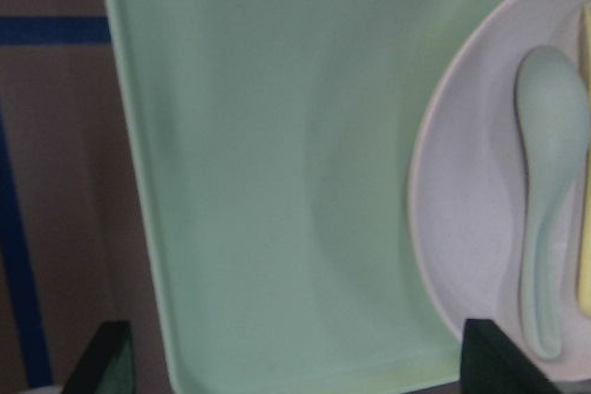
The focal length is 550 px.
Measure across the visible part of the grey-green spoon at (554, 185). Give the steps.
True size ~ 14.9 cm
Edges: (552, 48), (557, 355)
Size in pixels = sqrt((557 - 552)**2 + (355 - 48)**2) = 307 px
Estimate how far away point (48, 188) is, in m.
0.204
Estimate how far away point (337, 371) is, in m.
0.253
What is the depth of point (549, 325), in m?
0.272
